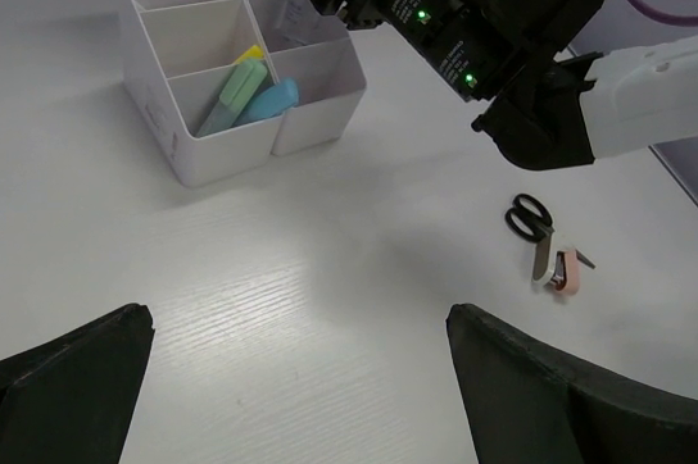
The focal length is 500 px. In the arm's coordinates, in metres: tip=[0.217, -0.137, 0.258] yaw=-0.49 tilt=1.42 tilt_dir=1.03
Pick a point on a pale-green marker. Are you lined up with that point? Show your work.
Pale-green marker: pixel (231, 95)
Where the gripper would land if it went straight down: (214, 451)
Gap right in the picture ≈ -0.019 m (measured in the arm's xy plane; from this camera angle, the point appears right of the landing spot)
Gap up in the picture ≈ 0.267 m
Picture right, in the arm's axes = (cos(yaw), sin(yaw)) = (cos(-0.49), sin(-0.49)) = (0.882, -0.471)
Picture up, in the arm's axes = (-sin(yaw), cos(yaw)) = (0.471, 0.882)
Move = gap right × picture right + gap up × picture up = -0.019 × (0.882, -0.471) + 0.267 × (0.471, 0.882) = (0.109, 0.244) m
Goal = tip + move = (0.217, -0.137) + (0.109, 0.244) = (0.326, 0.107) m
Distance to move = √(0.109² + 0.244²) = 0.267 m
Lined up (within 0.02 m)? 0.267 ≥ 0.02, so no
